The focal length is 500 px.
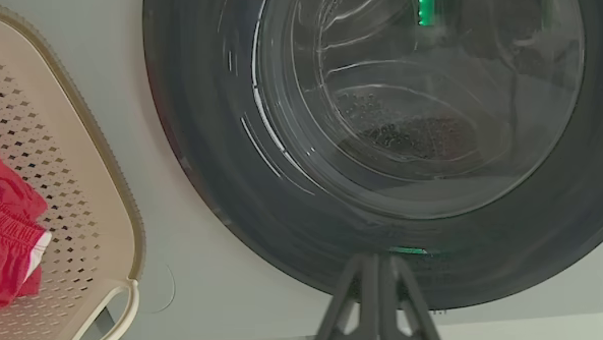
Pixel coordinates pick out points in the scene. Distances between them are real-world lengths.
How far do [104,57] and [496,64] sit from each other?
370mm

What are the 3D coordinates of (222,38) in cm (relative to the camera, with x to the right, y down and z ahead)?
(-6.8, -11.7, 47.5)

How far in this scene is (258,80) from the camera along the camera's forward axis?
0.49 meters

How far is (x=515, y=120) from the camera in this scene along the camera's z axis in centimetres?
45.0

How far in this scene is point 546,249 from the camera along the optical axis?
42.4 cm

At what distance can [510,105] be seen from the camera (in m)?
0.45

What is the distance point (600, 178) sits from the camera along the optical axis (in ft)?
1.30

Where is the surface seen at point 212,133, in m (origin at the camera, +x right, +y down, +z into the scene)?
(-0.081, -0.033, 0.492)

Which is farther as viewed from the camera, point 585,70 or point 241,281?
point 241,281

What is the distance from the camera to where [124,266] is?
51.5cm

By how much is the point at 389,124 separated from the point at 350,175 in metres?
0.07

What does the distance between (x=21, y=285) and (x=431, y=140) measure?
1.275 ft

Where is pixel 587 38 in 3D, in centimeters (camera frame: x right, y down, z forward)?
(24.4, -11.5, 39.9)

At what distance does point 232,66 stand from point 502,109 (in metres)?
0.26

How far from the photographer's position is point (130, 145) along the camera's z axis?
538 mm

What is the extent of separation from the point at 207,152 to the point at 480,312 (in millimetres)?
328

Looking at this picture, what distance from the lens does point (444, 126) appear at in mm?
483

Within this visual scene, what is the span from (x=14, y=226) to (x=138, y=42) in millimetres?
194

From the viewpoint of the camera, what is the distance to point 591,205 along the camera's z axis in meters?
0.41
